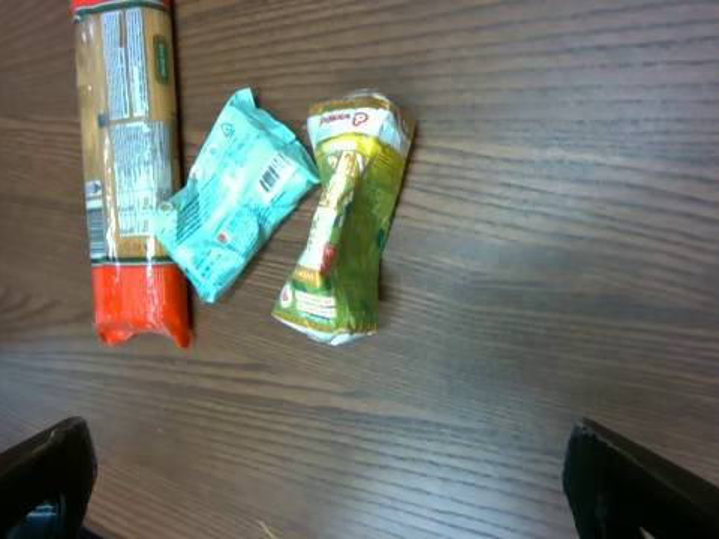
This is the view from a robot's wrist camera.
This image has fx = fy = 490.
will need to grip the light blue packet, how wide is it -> 2.8 inches
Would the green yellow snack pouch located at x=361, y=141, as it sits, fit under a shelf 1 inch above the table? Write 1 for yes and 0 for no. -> 0
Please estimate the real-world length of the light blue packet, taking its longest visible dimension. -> 4.4 inches
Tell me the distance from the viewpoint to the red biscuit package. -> 13.4 inches
